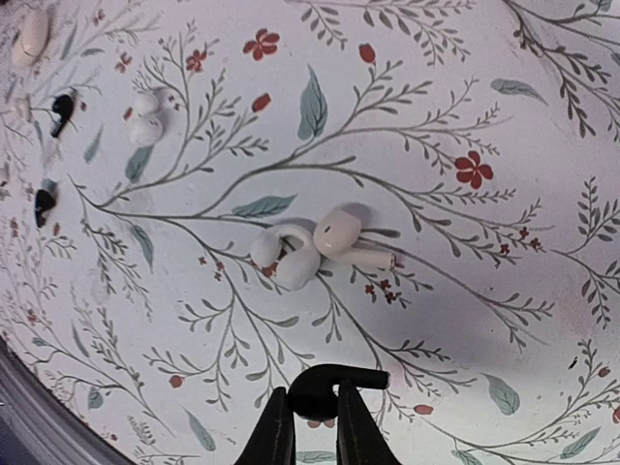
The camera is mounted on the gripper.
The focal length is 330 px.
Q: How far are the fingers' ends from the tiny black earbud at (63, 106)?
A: It's 22.3 cm.
